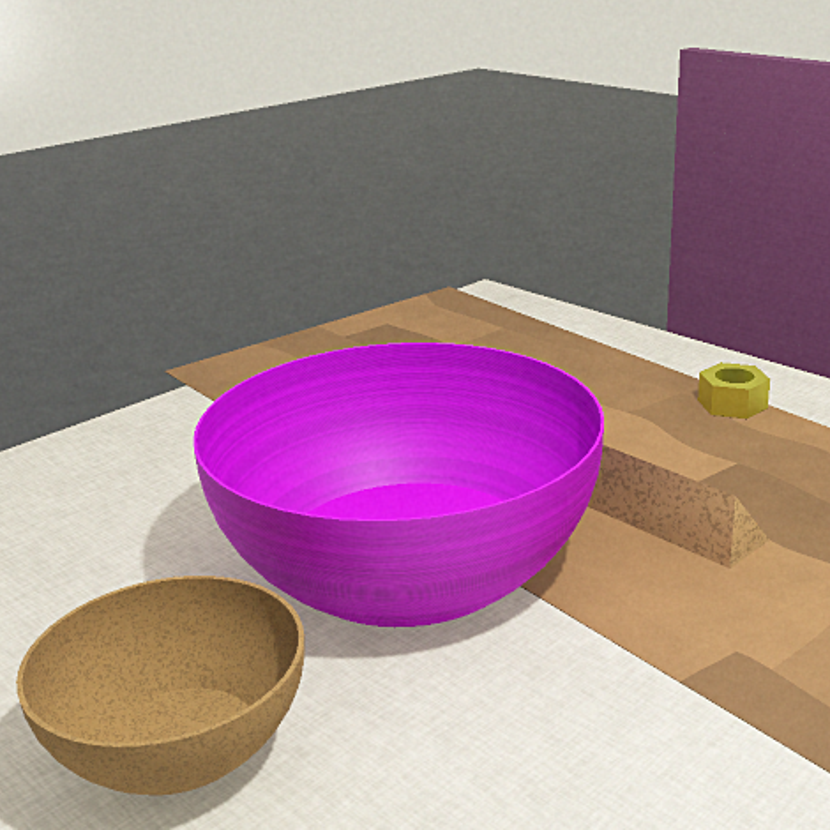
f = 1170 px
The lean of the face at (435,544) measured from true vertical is 6°.
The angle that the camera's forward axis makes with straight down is 65°.
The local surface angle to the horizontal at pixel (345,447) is 57°.
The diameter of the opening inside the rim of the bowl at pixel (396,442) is 18.8 centimetres.
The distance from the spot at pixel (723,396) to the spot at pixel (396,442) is 21.3 centimetres.
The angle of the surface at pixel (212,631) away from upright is 28°.
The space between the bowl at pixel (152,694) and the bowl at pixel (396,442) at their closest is 1.5 centimetres.
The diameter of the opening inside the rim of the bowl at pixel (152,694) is 10.1 centimetres.
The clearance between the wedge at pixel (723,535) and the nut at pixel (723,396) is 10.4 centimetres.
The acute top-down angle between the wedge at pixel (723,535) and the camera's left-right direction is 48°.
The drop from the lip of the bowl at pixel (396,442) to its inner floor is 7.0 centimetres.
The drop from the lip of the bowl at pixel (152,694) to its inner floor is 4.1 centimetres.
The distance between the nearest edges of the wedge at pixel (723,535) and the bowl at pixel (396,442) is 1.4 centimetres.
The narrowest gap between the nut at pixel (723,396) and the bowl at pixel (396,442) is 15.2 centimetres.
